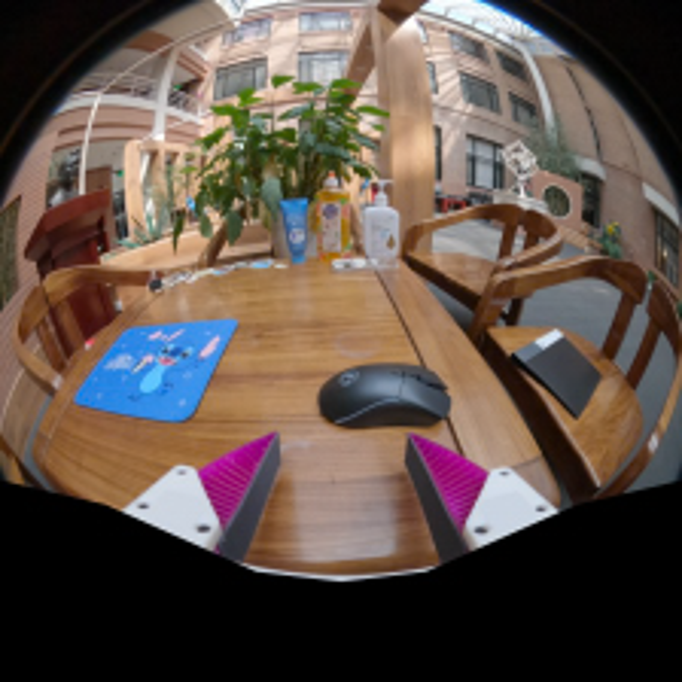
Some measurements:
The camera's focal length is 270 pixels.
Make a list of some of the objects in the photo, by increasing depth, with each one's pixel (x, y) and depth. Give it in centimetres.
black computer mouse: [385, 394]; 22.0 cm
blue mouse pad: [150, 372]; 28.8 cm
yellow soap bottle: [333, 202]; 55.0 cm
blue tube: [293, 211]; 57.0 cm
white pump bottle: [382, 220]; 57.9 cm
wooden chair: [464, 278]; 98.0 cm

